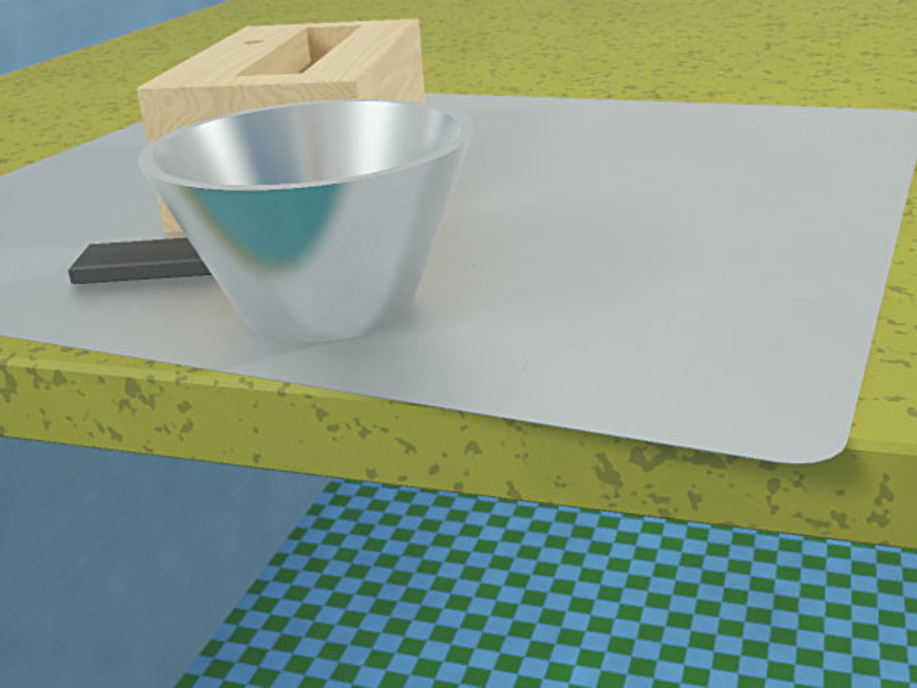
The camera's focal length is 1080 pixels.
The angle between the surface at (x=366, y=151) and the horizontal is 68 degrees.
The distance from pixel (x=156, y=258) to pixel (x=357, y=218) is 117 mm.
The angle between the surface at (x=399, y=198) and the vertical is 22 degrees.
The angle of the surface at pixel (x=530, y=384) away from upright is 90 degrees.
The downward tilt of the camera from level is 26 degrees.
